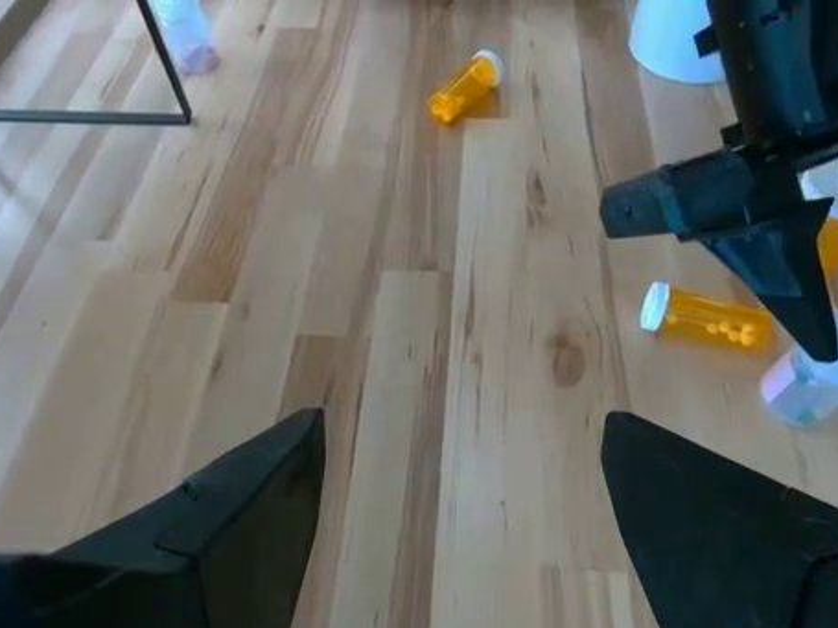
Input: Numbering the items starting from the image's right edge, which gets number 1, the orange bottle at (x=481, y=74) or the white cap at (x=652, y=312)?
A. the white cap
B. the orange bottle
Output: A
Input: Does nudging the white cap at (x=652, y=312) toward the left edge of the picture mean closing in on the orange bottle at (x=481, y=74) sideways?
A. yes
B. no
Output: A
